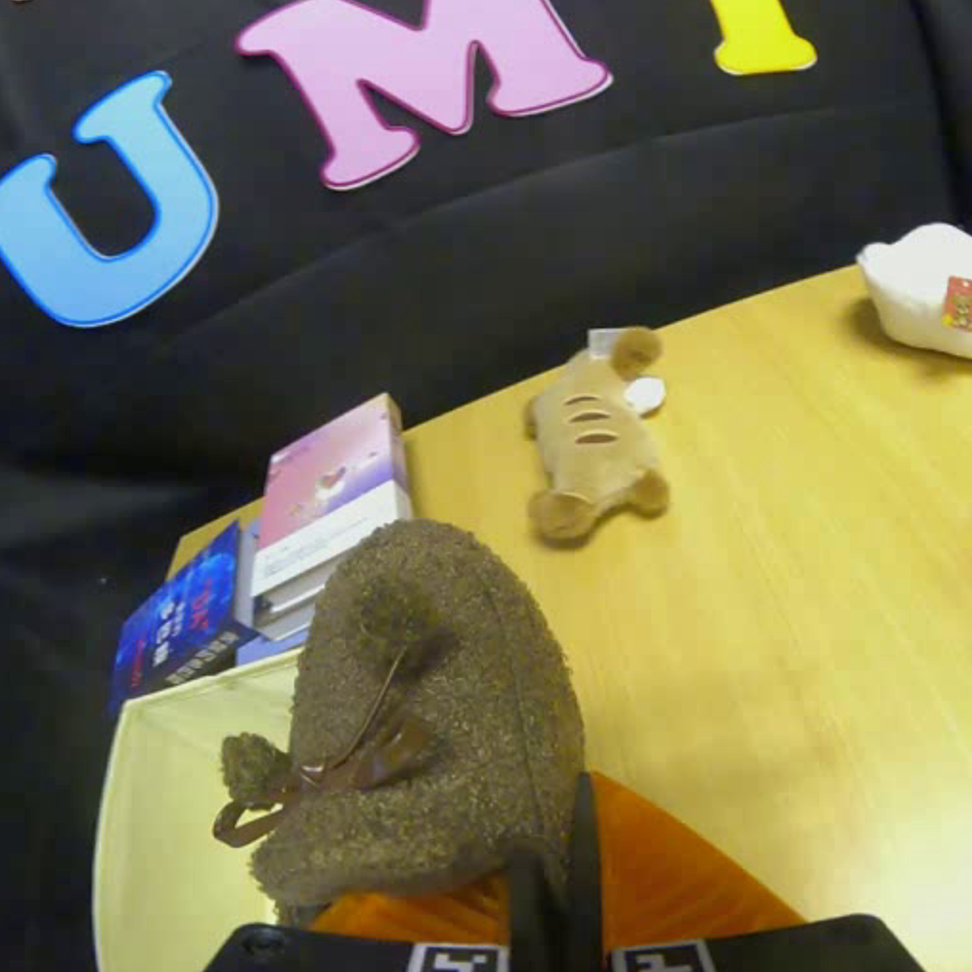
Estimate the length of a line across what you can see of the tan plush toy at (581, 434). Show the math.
True size ~ 10.1 cm
Edge pixels: (533, 437), (646, 431)
Apparent size = sqrt((646 - 533)**2 + (437 - 431)**2) = 113 px
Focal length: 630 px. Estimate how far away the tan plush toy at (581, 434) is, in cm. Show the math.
Depth = focal length * true size / apparent size = 630 * 10.1 / 113 = 56.3 cm
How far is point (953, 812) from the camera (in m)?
0.263
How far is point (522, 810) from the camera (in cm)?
11.0
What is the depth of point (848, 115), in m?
0.612
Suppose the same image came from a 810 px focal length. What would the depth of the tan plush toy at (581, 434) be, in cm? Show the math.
Depth = focal length * true size / apparent size = 810 * 10.1 / 113 = 72.4 cm
